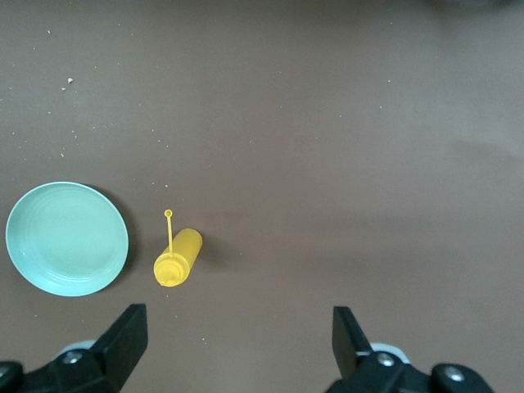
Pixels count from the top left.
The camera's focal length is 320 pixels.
Depth-wise, along the approach, the yellow squeeze bottle at pixel (173, 265) lies in front of the fingers by 24.5 centimetres.
Seen from the wrist camera, the yellow squeeze bottle at pixel (173, 265) is offset from the fingertips by 10.4 centimetres left.
